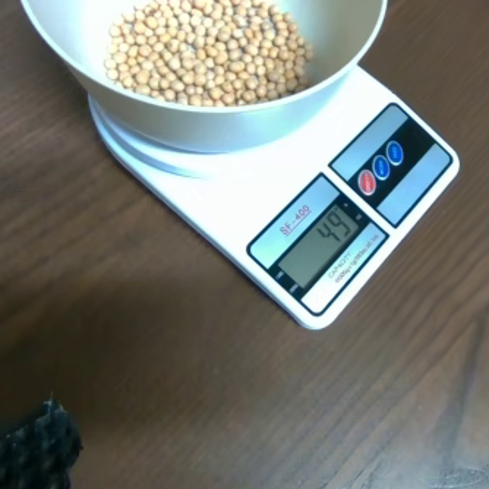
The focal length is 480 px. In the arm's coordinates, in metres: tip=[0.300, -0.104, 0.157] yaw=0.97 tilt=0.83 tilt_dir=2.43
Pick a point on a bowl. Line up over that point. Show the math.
Bowl: pixel (338, 22)
Spot straight below the gripper: (262, 441)
Gap right in the image ≈ 0.029 m
Gap up in the image ≈ 0.213 m
Image right, in the arm's axes = (cos(yaw), sin(yaw)) = (cos(0.97), sin(0.97)) = (0.565, 0.825)
Image up, in the arm's axes = (-sin(yaw), cos(yaw)) = (-0.825, 0.565)
Move = gap right · image right + gap up · image up = 0.029 · (0.565, 0.825) + 0.213 · (-0.825, 0.565) = (-0.159, 0.144) m
New position = tip + move = (0.300, -0.104) + (-0.159, 0.144) = (0.141, 0.040) m
Length of the move = √((-0.159)² + 0.144²) = 0.215 m
Lined up before the move (within 0.02 m)? 0.215 ≥ 0.02, so no
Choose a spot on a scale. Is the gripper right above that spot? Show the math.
Scale: pixel (306, 204)
Spot straight below the gripper: (262, 441)
Gap right in the image ≈ 0.019 m
Gap up in the image ≈ 0.128 m
Image right, in the arm's axes = (cos(yaw), sin(yaw)) = (cos(0.97), sin(0.97)) = (0.565, 0.825)
Image up, in the arm's axes = (-sin(yaw), cos(yaw)) = (-0.825, 0.565)
Move = gap right · image right + gap up · image up = 0.019 · (0.565, 0.825) + 0.128 · (-0.825, 0.565) = (-0.095, 0.088) m
New position = tip + move = (0.300, -0.104) + (-0.095, 0.088) = (0.205, -0.016) m
Length of the move = √((-0.095)² + 0.088²) = 0.129 m
Lined up (within 0.02 m)? 0.129 ≥ 0.02, so no
